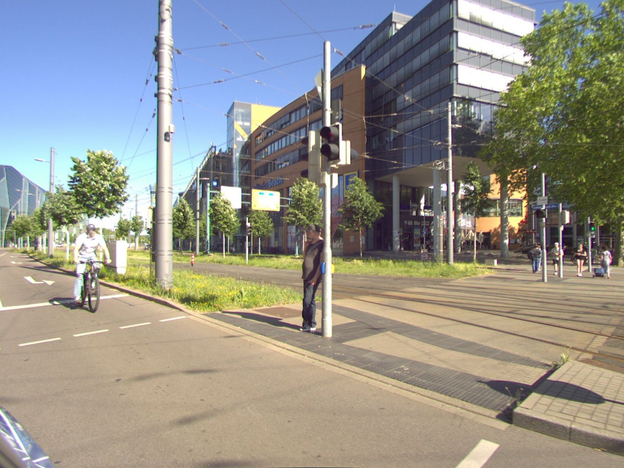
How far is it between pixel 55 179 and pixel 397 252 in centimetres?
3605

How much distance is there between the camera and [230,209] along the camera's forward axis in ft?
120

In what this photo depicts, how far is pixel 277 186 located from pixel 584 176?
45.4m

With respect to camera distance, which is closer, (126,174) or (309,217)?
(126,174)

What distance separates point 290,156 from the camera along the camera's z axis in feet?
200

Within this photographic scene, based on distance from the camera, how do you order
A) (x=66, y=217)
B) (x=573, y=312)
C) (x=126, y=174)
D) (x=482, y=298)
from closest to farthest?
(x=573, y=312) → (x=482, y=298) → (x=126, y=174) → (x=66, y=217)

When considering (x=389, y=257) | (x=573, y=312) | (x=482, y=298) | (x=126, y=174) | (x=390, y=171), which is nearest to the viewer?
(x=573, y=312)

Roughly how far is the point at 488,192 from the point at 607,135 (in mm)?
8390

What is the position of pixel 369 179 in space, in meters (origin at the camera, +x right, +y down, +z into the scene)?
(7.60, -7.00, 51.09)

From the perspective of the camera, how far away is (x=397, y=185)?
47.3 meters

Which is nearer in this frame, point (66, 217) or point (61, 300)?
point (61, 300)

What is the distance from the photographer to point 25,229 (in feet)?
211

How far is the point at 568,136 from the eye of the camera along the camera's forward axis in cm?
2597

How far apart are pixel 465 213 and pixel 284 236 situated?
36.3 metres

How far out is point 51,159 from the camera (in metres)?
34.5

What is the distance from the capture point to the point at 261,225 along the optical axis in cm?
5357

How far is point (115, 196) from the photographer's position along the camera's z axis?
19.7 meters

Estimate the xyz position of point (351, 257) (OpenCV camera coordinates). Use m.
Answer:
(4.91, 2.80, 47.32)

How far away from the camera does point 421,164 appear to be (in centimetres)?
4196

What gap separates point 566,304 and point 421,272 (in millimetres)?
11425

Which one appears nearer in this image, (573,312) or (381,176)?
(573,312)

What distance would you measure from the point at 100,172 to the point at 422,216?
47.2 metres

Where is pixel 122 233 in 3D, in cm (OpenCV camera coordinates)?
(-3497, -2, 7255)
